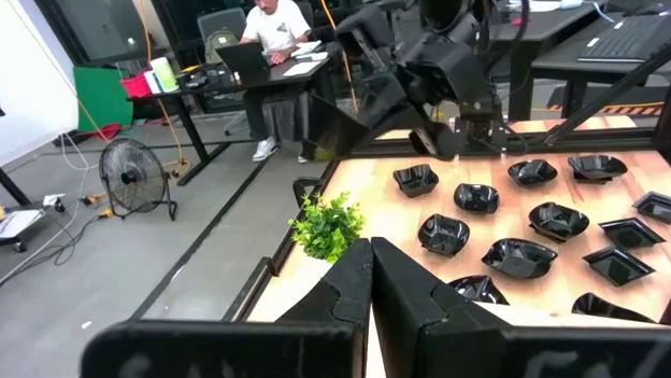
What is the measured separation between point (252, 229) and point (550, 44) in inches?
64.23

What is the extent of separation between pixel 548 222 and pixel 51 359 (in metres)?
1.963

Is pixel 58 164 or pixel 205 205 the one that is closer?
pixel 205 205

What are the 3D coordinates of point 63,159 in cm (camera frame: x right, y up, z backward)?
(-290.8, 31.1, -370.6)

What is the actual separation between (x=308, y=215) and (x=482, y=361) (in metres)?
0.522

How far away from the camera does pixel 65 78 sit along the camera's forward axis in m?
3.699

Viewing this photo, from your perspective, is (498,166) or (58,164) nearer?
(498,166)

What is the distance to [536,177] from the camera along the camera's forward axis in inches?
27.58

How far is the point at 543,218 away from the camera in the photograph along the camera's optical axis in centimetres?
57.6

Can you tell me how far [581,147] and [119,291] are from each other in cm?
203.8

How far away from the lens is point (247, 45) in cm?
212.9

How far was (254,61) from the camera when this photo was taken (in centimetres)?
217.8

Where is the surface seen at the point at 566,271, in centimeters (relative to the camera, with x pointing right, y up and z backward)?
(35.6, -12.8, -52.8)

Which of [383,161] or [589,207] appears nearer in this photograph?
[589,207]

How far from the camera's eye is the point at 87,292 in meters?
1.819

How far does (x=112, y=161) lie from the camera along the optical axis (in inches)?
91.75

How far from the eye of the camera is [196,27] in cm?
352.7

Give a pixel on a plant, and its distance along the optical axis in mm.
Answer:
(326,224), 549 mm
